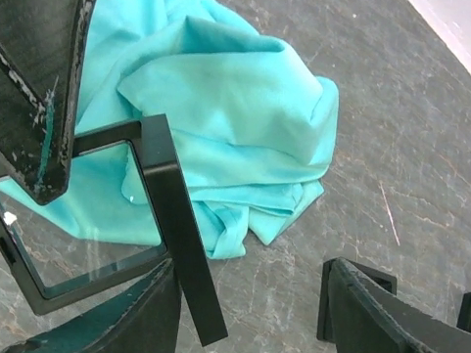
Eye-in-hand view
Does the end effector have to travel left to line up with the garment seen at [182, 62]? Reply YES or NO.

YES

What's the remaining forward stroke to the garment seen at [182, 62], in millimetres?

about 166 millimetres

